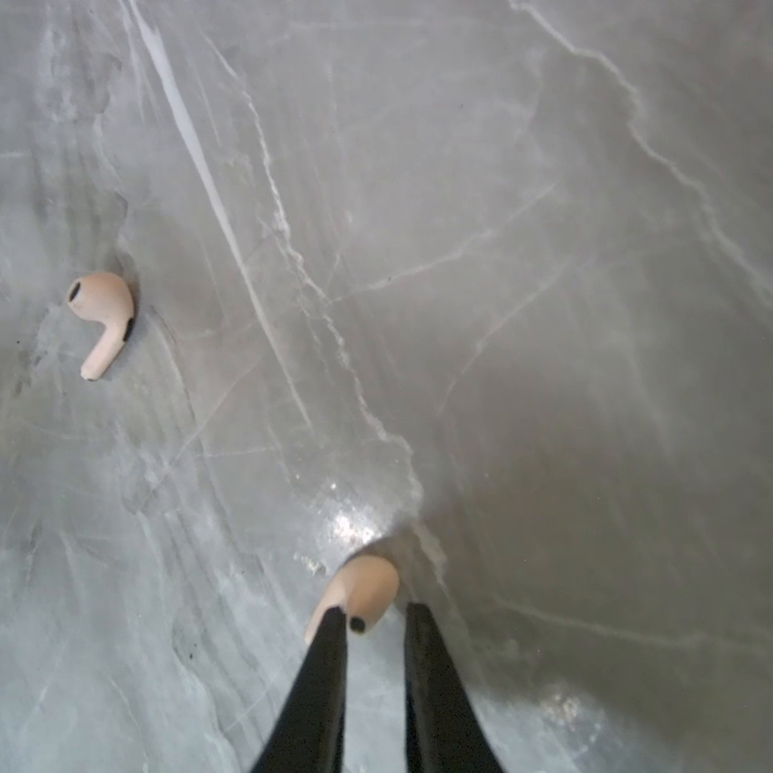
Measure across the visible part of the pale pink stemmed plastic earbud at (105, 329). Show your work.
Physical size ≈ 2.6 cm
Opposite edges: (95, 273), (111, 361)
Size in the image = sqrt((111 - 95)^2 + (361 - 273)^2) = 89 px
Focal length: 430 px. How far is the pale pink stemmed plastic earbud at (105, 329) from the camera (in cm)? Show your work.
Depth = focal length * physical size / size in the image = 430 * 2.6 / 89 = 12.6 cm
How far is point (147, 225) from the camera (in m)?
0.14
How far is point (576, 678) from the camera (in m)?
0.10
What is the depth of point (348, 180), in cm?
11.4
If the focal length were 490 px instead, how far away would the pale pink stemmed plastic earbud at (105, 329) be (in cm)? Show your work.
Depth = focal length * physical size / size in the image = 490 * 2.6 / 89 = 14.3 cm
